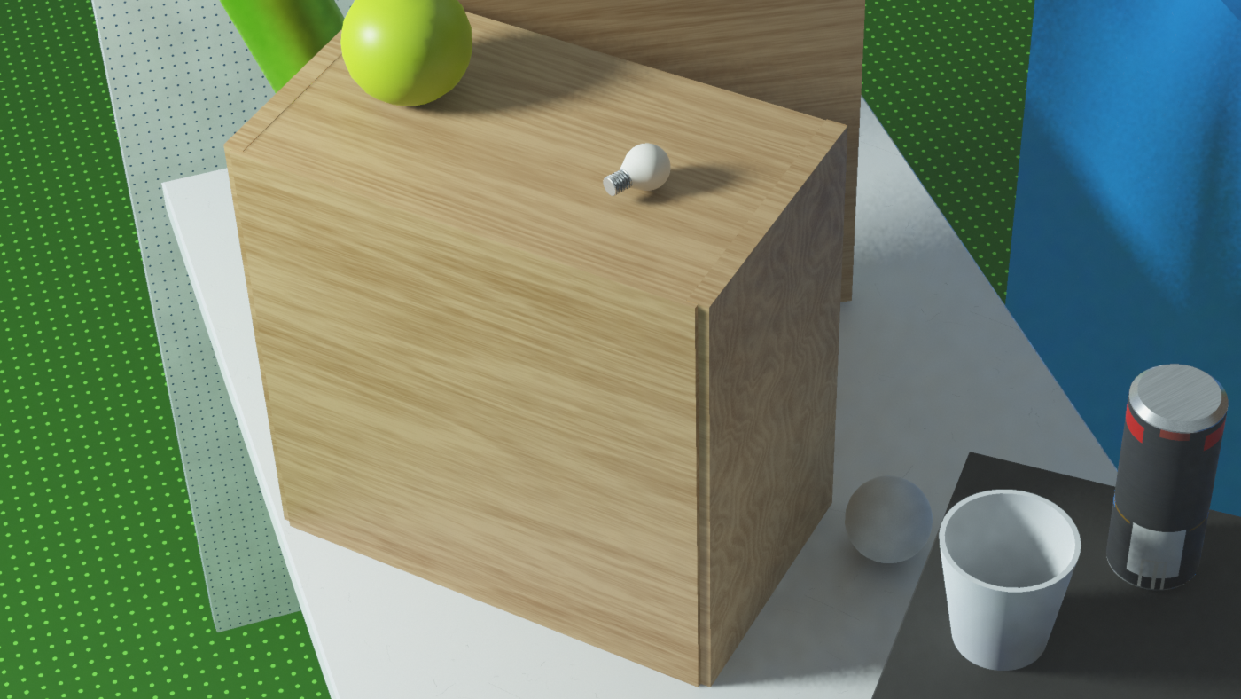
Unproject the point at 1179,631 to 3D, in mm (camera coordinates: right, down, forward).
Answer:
(314, 158, 1477)

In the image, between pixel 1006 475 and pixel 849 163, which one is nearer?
pixel 1006 475

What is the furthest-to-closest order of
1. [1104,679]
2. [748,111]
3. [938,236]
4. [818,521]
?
[938,236] → [818,521] → [748,111] → [1104,679]

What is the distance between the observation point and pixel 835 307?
1.631 metres

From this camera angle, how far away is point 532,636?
167.9cm

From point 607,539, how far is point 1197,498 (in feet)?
1.176

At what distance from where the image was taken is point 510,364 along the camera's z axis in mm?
1536

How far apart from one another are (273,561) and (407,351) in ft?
3.546

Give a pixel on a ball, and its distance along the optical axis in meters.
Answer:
(888, 519), 1.679 meters

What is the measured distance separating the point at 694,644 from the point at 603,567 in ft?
0.242

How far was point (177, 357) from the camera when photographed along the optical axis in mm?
2403

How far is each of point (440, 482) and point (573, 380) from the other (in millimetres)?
165

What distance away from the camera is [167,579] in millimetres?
2709

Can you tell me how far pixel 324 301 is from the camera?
1585 mm

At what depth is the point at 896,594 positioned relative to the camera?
5.567 ft

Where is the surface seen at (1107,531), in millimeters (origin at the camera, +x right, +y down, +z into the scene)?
(284, 106, 1535)

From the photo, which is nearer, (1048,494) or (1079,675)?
(1079,675)

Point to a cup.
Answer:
[1009, 557]

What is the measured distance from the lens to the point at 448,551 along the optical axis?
1.685 m
